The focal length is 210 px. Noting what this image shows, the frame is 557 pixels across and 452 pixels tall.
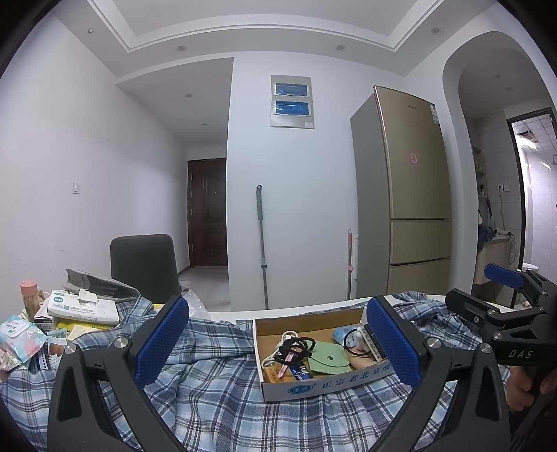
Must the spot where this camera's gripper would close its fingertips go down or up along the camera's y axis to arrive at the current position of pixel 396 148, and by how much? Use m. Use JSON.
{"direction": "up", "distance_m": 0.519}

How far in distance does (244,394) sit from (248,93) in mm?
1786

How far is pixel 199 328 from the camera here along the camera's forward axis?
13.49 inches

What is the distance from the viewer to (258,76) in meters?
1.394

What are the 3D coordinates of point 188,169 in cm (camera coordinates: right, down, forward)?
(-182.8, -133.5, 395.2)

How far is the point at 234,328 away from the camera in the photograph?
0.380m

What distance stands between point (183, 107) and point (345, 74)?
80.31 inches

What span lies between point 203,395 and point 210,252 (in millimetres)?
4069

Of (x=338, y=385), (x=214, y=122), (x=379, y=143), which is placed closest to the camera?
(x=338, y=385)

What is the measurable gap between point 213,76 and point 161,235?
1749mm

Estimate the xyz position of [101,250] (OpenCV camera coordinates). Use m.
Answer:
(-1.639, 0.141, 1.476)

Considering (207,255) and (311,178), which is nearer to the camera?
(311,178)

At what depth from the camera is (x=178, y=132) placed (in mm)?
3106

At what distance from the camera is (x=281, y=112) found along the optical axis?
1435 millimetres

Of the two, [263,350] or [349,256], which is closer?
[263,350]

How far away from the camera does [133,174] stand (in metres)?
2.035

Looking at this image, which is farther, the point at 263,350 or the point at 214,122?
the point at 214,122

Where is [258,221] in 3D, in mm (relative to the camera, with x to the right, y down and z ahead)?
(-139, -92, 1477)

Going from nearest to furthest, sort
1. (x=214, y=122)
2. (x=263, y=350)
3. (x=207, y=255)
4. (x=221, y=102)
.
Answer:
(x=263, y=350) < (x=221, y=102) < (x=214, y=122) < (x=207, y=255)

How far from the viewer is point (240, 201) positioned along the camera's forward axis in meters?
1.462

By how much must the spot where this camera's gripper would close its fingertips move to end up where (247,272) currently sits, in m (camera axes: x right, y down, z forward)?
(-0.218, 0.230, 1.357)

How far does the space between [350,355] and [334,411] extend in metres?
0.111

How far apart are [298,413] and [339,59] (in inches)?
90.45

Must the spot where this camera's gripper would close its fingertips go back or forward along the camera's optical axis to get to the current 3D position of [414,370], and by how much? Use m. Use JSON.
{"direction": "back", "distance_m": 0.071}

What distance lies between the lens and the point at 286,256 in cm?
150.2

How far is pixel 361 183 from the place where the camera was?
142.3 cm

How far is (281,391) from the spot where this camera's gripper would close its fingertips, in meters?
0.177
